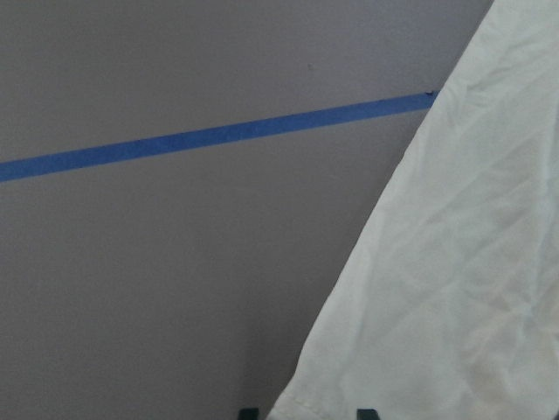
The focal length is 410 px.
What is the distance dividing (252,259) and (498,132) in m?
0.15

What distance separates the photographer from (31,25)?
21.9 centimetres

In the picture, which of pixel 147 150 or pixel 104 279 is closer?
pixel 104 279

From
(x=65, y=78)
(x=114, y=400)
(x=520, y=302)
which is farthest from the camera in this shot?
(x=65, y=78)

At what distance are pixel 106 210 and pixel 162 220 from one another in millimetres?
26

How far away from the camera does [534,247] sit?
19.0 cm

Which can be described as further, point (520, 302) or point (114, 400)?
point (520, 302)

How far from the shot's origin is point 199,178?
0.636 ft

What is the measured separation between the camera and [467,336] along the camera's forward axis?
17.2 cm

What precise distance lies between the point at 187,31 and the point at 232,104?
2.12 inches

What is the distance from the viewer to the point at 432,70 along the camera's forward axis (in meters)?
0.23

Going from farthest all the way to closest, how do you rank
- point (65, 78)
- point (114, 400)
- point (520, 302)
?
point (65, 78) > point (520, 302) > point (114, 400)

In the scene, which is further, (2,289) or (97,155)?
(97,155)

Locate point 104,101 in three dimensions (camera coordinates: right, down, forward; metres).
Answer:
(-0.089, -0.056, 0.205)

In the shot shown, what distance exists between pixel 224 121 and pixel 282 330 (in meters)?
0.11

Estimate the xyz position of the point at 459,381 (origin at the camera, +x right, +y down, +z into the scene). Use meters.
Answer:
(0.073, 0.069, 0.165)

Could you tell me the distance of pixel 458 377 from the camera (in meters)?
0.17

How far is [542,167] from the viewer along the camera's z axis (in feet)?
0.68

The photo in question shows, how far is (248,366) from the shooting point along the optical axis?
0.17 meters

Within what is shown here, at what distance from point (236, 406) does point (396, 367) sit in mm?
66

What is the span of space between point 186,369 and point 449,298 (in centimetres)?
11.5

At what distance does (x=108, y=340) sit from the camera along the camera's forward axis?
165 mm

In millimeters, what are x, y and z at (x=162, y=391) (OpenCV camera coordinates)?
(-46, 70, 160)
